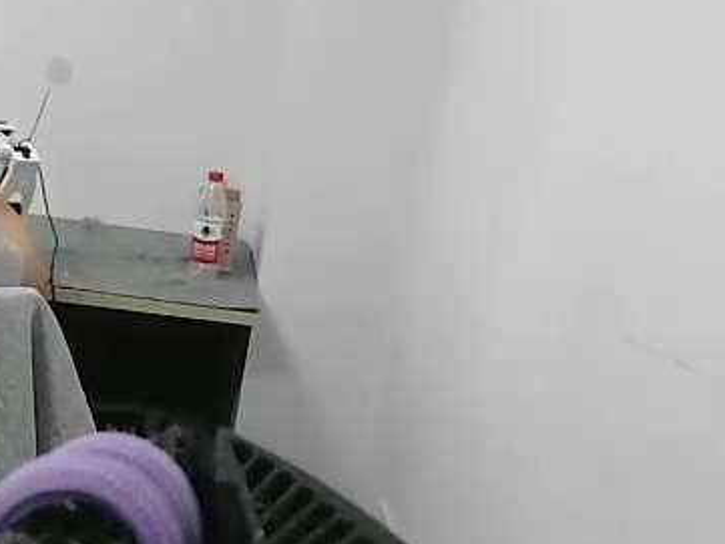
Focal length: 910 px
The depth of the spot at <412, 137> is 5 feet.
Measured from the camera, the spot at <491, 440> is 4 feet away.
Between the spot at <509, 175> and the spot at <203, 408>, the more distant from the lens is the spot at <203, 408>.
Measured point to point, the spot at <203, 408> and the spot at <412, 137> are 2 feet apart.
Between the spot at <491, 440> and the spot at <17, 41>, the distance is 4 feet.
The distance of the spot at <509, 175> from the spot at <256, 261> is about 2 feet.
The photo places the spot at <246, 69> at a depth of 6 feet.
